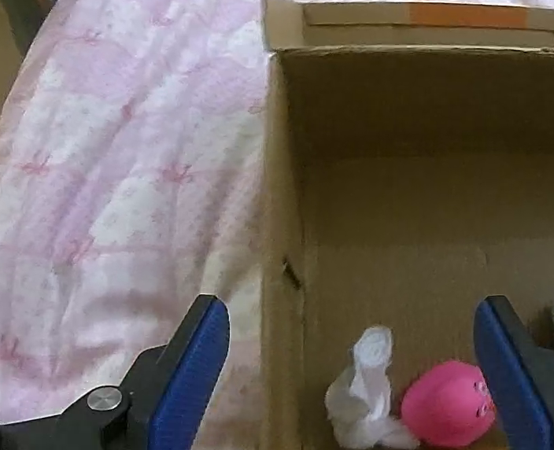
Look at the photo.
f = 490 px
Q1. How far away does the point at column 532, row 247 sit from the point where this was shot? Reply in plain English.
A1. Its depth is about 25.7 cm.

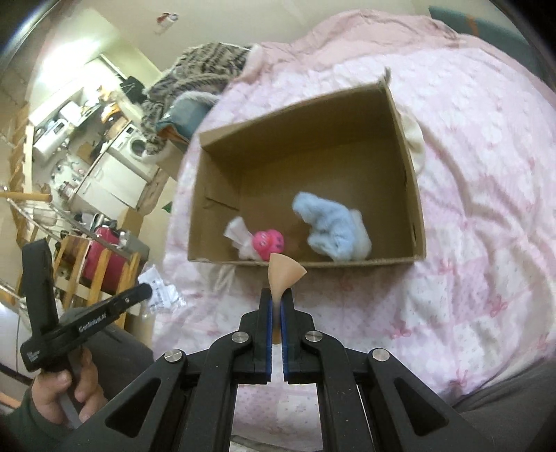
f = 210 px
Q2. How far away does the point at column 118, row 153 sit from the point where this was shot? Reply in plain English.
A2. Its depth is about 203.3 cm.

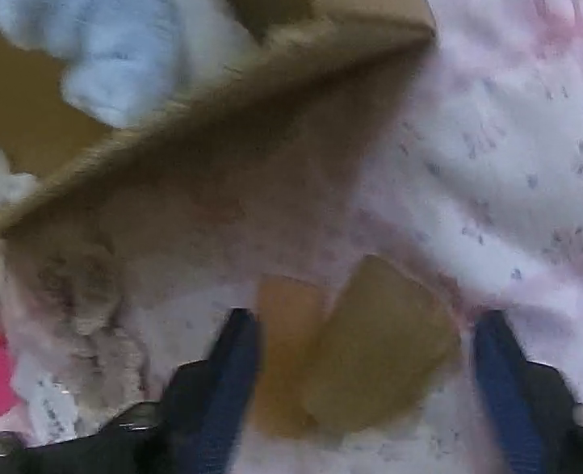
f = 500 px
Q3. How far away does the point at column 214, row 47 sit from the point where this was shot? Reply in plain English.
A3. Its depth is about 14.3 cm.

